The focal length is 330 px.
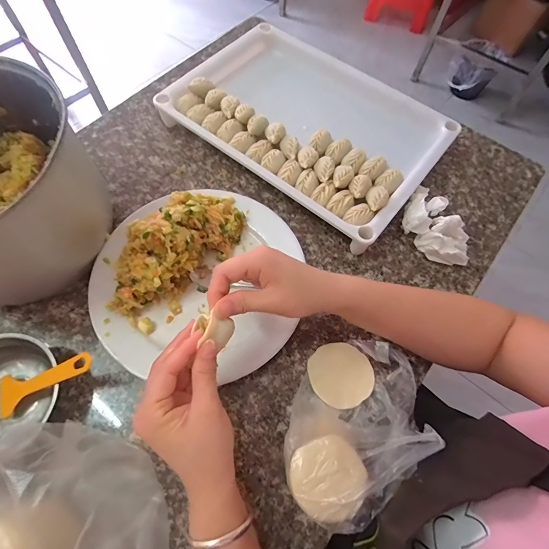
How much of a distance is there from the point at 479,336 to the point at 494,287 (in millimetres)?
1169

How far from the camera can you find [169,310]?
38.8 cm

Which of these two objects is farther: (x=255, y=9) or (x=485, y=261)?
(x=255, y=9)

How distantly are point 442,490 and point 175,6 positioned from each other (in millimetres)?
2460

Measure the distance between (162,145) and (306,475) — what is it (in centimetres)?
47.5

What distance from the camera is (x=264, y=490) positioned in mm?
328

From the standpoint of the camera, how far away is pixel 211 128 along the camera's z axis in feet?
1.55

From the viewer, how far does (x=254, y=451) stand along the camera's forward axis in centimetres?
34.2

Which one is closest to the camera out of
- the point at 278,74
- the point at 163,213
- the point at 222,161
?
the point at 163,213

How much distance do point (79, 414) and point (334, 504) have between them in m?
0.27

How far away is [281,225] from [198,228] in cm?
10.6

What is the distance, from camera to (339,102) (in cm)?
57.6

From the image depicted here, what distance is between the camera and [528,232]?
141.2 cm

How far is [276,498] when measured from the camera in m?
0.33

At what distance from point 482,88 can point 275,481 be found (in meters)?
1.90

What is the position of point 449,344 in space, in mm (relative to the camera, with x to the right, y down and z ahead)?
(179, 72, 338)

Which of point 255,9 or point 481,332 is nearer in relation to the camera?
point 481,332

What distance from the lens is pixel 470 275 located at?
43.1 centimetres

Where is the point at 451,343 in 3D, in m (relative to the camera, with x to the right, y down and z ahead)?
(0.181, 0.070, 0.337)

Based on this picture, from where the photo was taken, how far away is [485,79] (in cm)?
150.1

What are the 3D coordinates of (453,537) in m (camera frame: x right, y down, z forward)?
(0.126, 0.184, 0.232)

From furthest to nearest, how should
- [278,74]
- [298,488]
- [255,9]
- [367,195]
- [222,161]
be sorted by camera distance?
[255,9] → [278,74] → [222,161] → [367,195] → [298,488]

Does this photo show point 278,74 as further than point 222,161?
Yes
